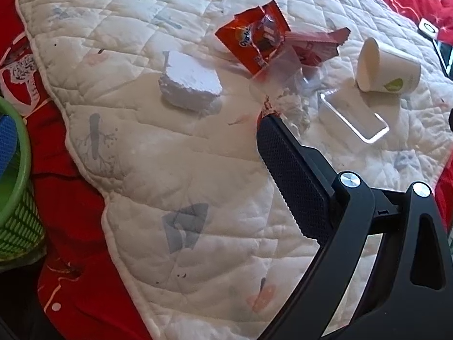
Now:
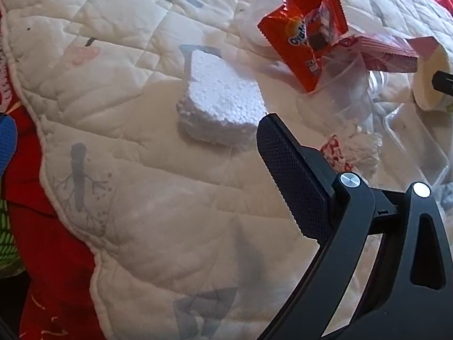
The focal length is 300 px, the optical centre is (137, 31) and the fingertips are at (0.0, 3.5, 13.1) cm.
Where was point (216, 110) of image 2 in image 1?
[184, 82]
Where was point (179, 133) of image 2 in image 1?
[162, 102]
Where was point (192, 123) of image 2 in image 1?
[169, 91]
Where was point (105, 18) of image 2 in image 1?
[110, 35]
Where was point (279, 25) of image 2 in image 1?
[230, 32]
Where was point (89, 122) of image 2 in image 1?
[101, 99]
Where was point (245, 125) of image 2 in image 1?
[204, 93]
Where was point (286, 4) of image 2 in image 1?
[237, 18]
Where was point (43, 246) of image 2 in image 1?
[63, 204]
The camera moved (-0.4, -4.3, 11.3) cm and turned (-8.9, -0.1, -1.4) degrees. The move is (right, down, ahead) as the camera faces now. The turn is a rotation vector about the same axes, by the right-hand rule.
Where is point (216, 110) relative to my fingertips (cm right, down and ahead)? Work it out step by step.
Match in image 1: (184, 82)
Lens distortion: small
Without the rotation = (184, 82) rotated by (8.9, 0.1, 1.4) degrees = (183, 36)
Parallax in y = 36 - 110 = -74 px
Pixels from centre = 36 - 31 = 5 px
Depth = (focal length * move down - pixels from centre * move ahead) / parallax = (300 * (-4.3) - 5 * 11.3) / (-74) = (-1290 - 56.5) / (-74) = -1346.5 / (-74) = 18.2 cm
Right of the camera ~ 5.1 cm
Down from the camera ~ 5.0 cm
Offset = (right, down, depth) - fingertips = (5.1, 5.0, 18.2) - (0.0, 3.5, 13.1) = (5.1, 1.5, 5.1) cm
Would the fingertips close on that exact spot? no
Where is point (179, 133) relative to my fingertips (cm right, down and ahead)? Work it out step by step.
Match in image 1: (162, 102)
Lens distortion: small
Without the rotation = (162, 102) rotated by (8.9, 0.1, 1.4) degrees = (161, 55)
Parallax in y = 55 - 133 = -78 px
Pixels from centre = 55 - 31 = 24 px
Depth = (focal length * move down - pixels from centre * move ahead) / parallax = (300 * (-4.3) - 24 * 11.3) / (-78) = (-1290 - 271.2) / (-78) = -1561.2 / (-78) = 20.0 cm
Right of the camera ~ 3.0 cm
Down from the camera ~ 7.2 cm
Offset = (right, down, depth) - fingertips = (3.0, 7.2, 20.0) - (0.0, 3.5, 13.1) = (3.0, 3.7, 6.9) cm
Would the fingertips close on that exact spot? no
